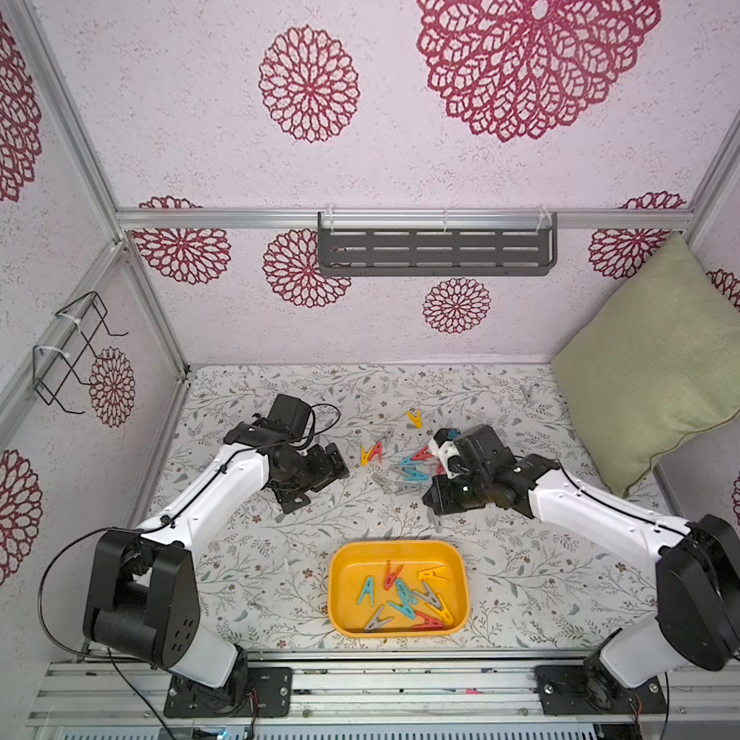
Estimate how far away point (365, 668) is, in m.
0.78
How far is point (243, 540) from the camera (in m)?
0.93
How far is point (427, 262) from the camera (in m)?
0.96
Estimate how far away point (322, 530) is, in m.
0.94
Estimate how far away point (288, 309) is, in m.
1.15
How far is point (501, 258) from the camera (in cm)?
95.4
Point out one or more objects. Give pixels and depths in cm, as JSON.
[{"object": "teal clothespin", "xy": [369, 587], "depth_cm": 85.3}, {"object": "red clothespin back", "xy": [393, 575], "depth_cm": 87.3}, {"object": "grey clothespin in tray", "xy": [373, 624], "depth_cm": 81.5}, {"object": "aluminium base rail", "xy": [441, 694], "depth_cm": 76.7}, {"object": "yellow plastic storage tray", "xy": [377, 589], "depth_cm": 86.5}, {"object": "green square pillow", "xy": [668, 356], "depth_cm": 87.3}]
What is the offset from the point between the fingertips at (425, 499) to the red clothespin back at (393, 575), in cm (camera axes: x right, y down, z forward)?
-6.0, 14.5, 0.6
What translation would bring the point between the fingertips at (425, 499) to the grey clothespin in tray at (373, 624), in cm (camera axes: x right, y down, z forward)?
-9.7, 21.2, -5.3
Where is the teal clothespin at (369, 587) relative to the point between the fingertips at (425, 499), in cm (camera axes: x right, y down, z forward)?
-10.6, 16.1, -1.5
